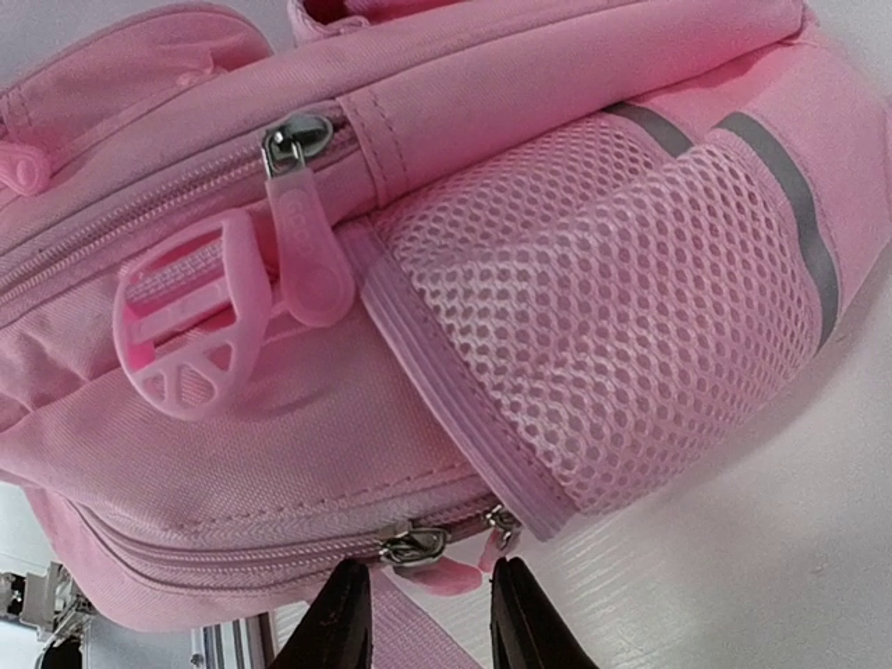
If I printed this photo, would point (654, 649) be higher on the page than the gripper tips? no
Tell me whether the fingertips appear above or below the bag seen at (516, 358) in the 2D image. below
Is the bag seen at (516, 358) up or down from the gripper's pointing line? up
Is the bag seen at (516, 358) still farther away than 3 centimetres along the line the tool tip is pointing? no
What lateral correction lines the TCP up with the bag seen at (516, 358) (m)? 0.013 to the right
